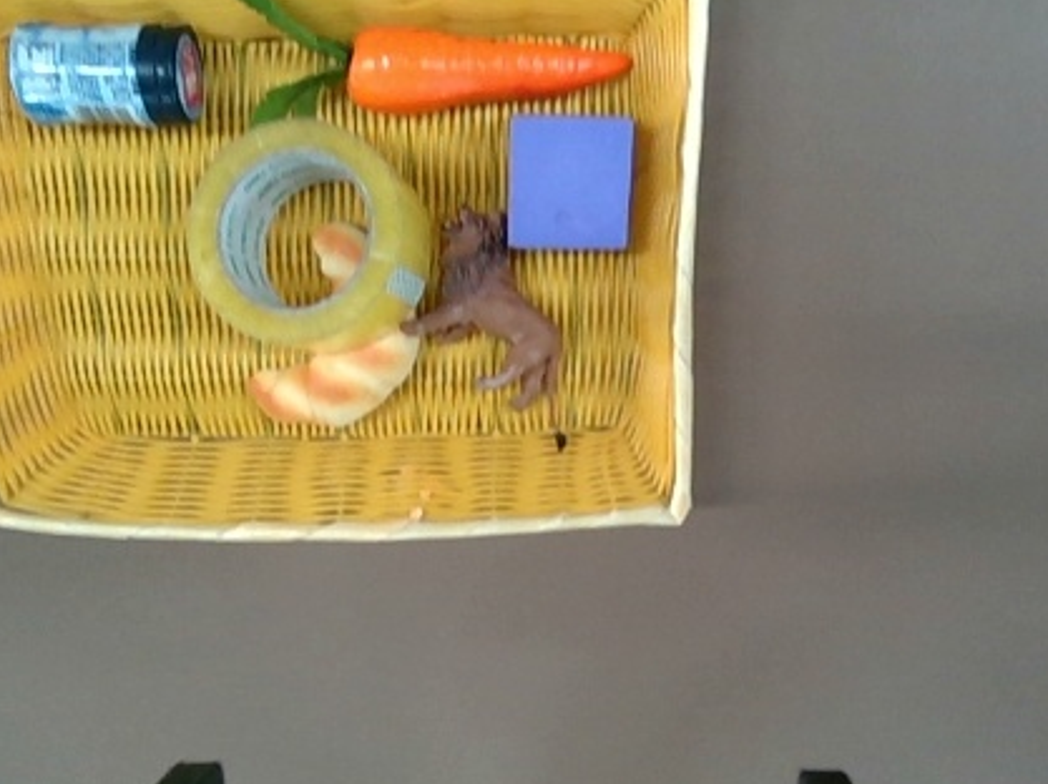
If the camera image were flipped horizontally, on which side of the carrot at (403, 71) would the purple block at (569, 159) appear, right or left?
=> left
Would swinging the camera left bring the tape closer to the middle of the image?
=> yes
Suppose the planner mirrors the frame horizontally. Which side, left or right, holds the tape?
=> right
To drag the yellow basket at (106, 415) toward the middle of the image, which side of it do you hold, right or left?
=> right
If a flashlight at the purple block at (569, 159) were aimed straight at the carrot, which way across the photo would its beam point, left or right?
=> left
